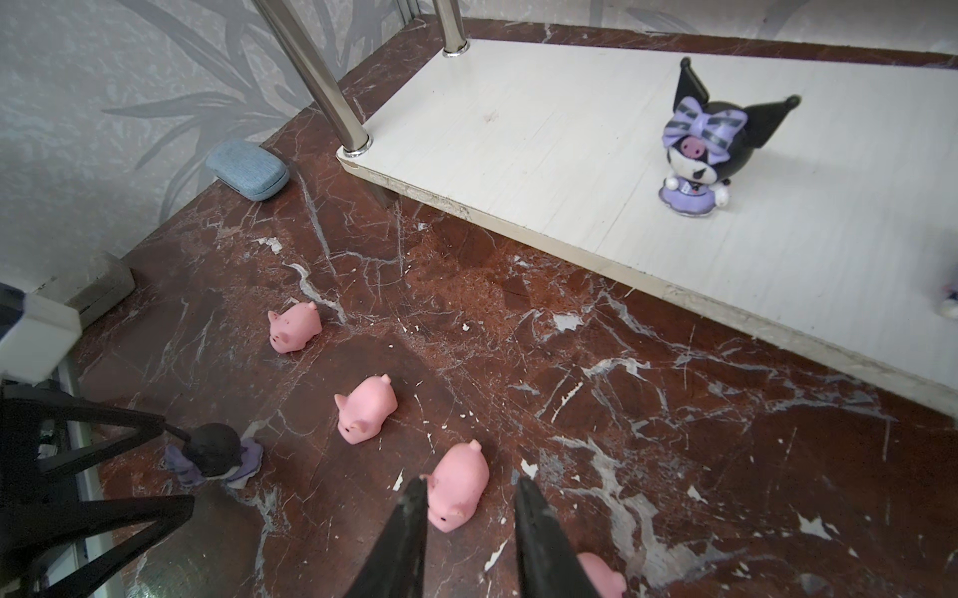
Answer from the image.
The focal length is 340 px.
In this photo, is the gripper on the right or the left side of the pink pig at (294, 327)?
right
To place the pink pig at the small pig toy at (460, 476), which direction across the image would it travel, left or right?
right
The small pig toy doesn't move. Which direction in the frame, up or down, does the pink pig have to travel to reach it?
down
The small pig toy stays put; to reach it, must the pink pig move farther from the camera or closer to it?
closer
